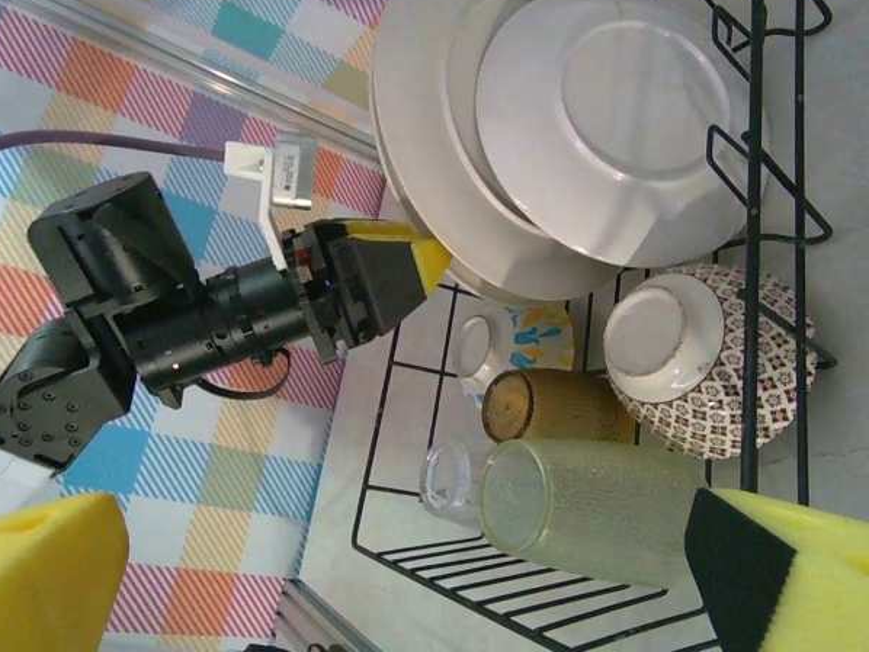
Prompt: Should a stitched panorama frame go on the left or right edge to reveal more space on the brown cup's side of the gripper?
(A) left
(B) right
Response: B

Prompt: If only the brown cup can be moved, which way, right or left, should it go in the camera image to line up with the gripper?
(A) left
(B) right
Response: A

